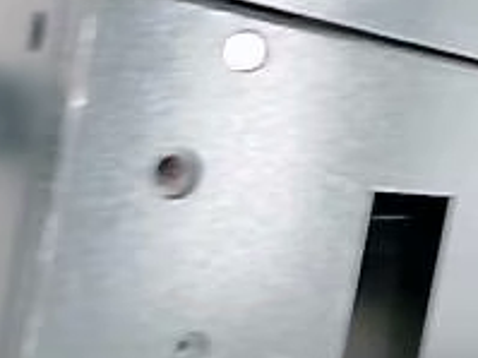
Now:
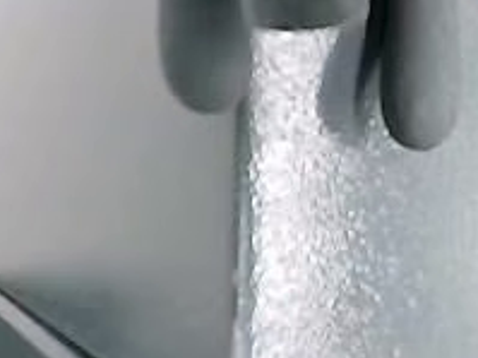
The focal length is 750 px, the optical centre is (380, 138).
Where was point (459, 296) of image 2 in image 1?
out of view
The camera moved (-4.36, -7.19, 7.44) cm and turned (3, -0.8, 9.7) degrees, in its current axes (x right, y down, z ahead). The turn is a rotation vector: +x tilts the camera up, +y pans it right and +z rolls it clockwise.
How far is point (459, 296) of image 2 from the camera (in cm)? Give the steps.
In image 1: out of view, so can't triangulate
Depth ≈ 15.5 cm
